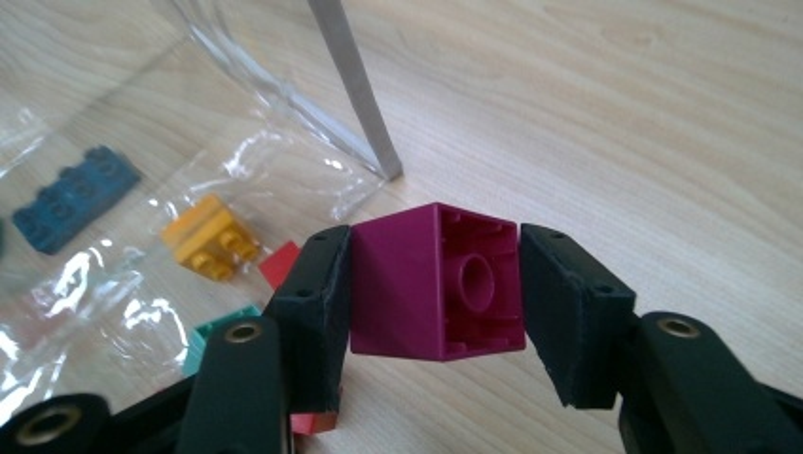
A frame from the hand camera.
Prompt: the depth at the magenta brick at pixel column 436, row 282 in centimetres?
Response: 8.6 cm

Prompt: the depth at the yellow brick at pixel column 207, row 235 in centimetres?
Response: 18.6 cm

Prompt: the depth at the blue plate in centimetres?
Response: 23.6 cm

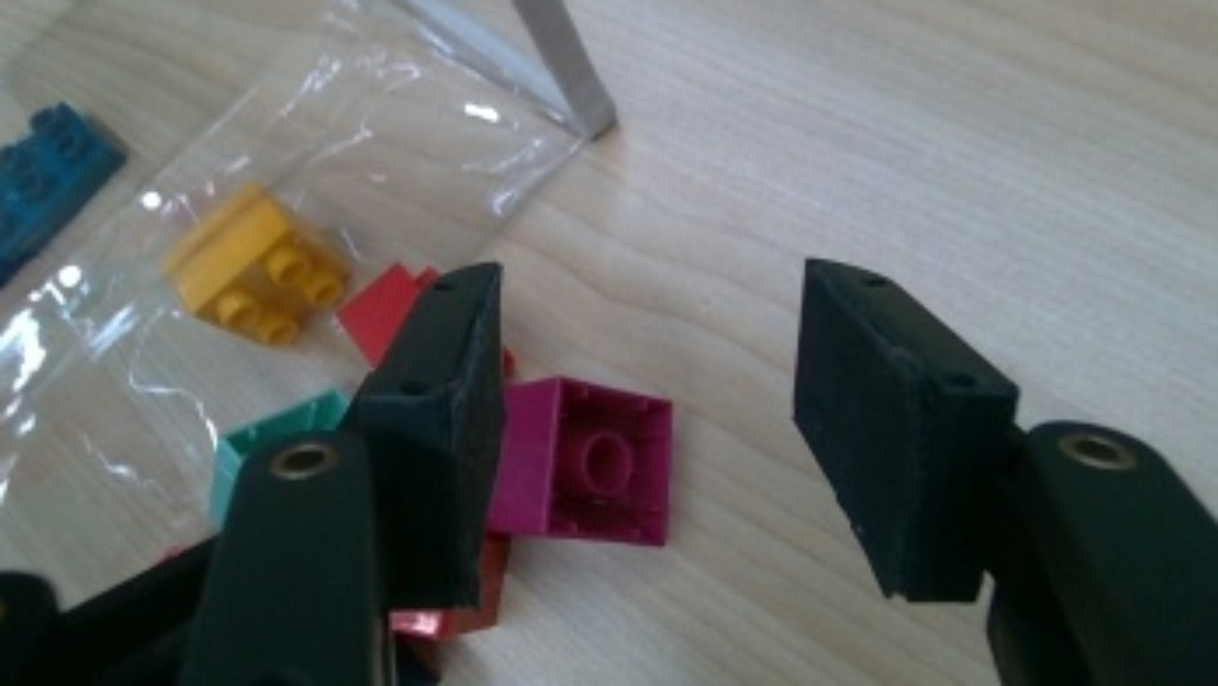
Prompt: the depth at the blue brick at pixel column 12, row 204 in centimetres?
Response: 23.7 cm

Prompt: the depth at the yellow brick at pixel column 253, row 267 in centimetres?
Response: 18.1 cm

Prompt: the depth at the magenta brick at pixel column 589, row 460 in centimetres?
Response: 16.0 cm

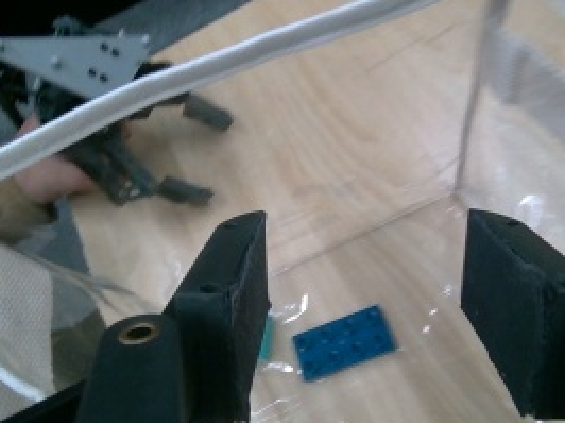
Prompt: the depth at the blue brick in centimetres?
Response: 30.6 cm

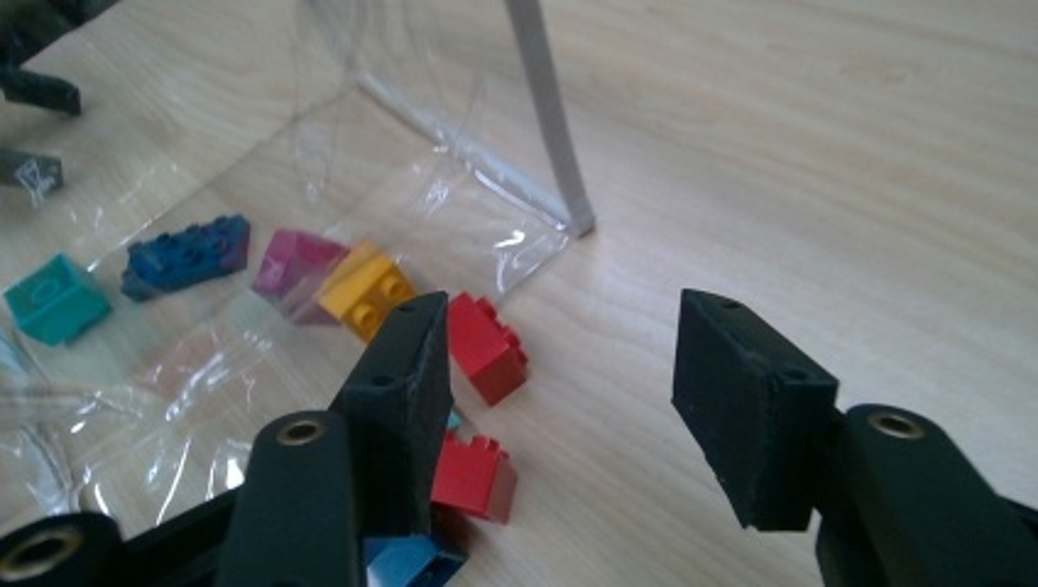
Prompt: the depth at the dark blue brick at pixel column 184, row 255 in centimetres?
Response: 26.8 cm

